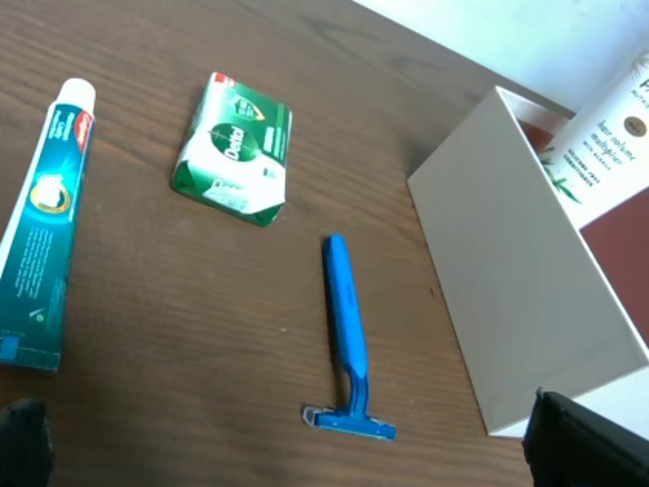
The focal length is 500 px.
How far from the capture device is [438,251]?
337 millimetres

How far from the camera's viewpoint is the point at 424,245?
349mm

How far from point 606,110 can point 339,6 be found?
12.97 inches

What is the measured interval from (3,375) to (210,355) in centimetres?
8.0

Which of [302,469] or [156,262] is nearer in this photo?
[302,469]

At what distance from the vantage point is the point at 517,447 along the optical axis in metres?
0.280

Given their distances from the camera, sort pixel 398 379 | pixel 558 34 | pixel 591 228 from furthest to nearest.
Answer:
pixel 558 34 > pixel 591 228 > pixel 398 379

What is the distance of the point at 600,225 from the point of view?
45.0 centimetres

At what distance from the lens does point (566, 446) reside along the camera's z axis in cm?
8.6

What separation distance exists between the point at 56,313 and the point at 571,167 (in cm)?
28.1

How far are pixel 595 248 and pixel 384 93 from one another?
22.7cm

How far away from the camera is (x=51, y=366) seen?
0.173m

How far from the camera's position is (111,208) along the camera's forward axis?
0.231m

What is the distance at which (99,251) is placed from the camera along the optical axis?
214 mm

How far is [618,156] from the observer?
11.29 inches

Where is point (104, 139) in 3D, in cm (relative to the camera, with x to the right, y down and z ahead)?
(-11.6, -5.5, 25.4)

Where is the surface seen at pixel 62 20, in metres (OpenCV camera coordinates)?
(-0.161, -0.137, 0.293)

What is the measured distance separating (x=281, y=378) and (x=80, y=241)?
10.9cm

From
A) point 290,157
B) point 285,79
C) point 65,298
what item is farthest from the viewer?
point 285,79

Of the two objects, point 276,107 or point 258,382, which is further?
point 276,107

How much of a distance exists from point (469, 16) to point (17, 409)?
0.632 metres

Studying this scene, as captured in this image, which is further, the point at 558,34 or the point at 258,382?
the point at 558,34

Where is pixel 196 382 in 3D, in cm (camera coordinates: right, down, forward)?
(-5.3, 5.8, 20.3)
